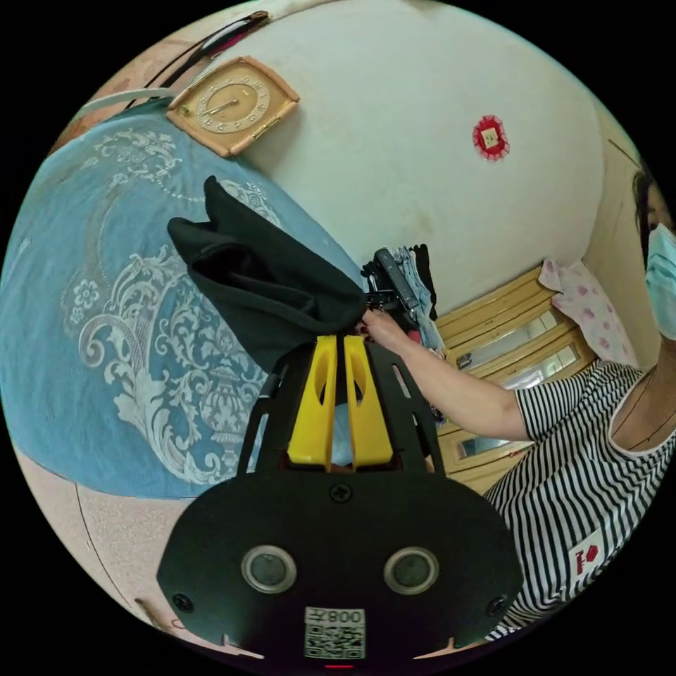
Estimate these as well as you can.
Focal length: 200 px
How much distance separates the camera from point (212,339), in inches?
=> About 13.0 inches.
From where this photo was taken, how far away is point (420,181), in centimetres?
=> Approximately 97.3 centimetres.
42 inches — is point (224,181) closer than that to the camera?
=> yep
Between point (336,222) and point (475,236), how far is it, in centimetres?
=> Approximately 127.6 centimetres.
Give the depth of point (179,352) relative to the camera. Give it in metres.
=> It's 0.262 metres away.
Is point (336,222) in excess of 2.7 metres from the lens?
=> nope
